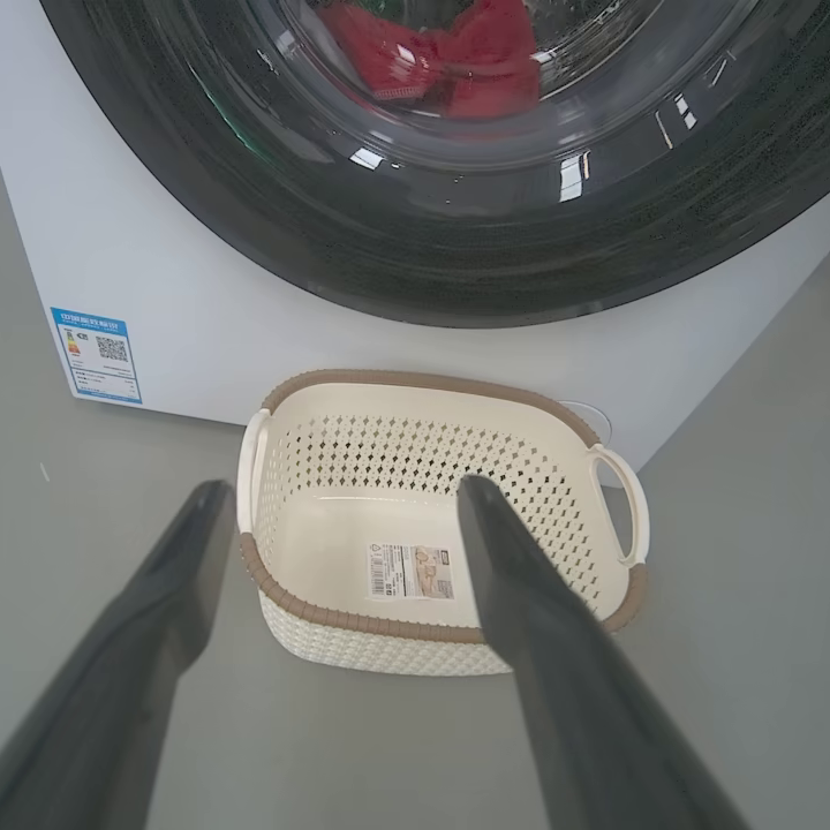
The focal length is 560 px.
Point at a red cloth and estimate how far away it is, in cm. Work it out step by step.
Position in the image: (469, 59)
Edges: (350, 61), (531, 58)
Size in pixels = √((531 − 350)² + (61 − 58)²) = 181 px
True size ≈ 12.7 cm
Depth = focal length × true size ÷ size in pixels = 560 × 12.7 ÷ 181 = 39.3 cm
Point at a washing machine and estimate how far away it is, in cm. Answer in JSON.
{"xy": [521, 194], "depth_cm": 35.6}
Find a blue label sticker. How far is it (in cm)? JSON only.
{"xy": [91, 336], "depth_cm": 51.4}
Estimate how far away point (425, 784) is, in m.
0.425
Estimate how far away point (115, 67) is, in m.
0.315
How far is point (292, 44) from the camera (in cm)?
35.3
